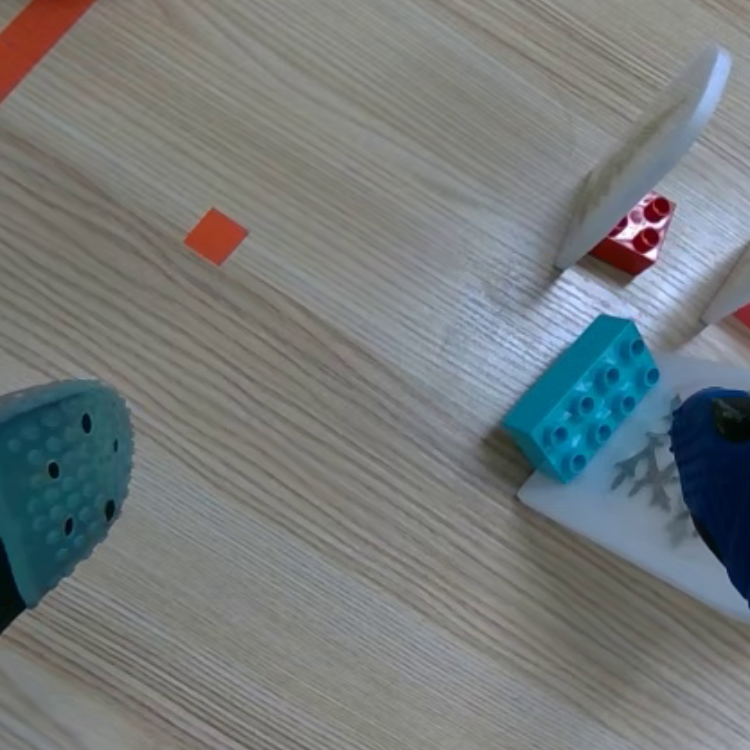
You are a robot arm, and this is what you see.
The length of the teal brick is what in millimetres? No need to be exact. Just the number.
67
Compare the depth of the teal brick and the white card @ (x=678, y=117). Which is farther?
teal brick
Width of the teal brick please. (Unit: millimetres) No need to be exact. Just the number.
36
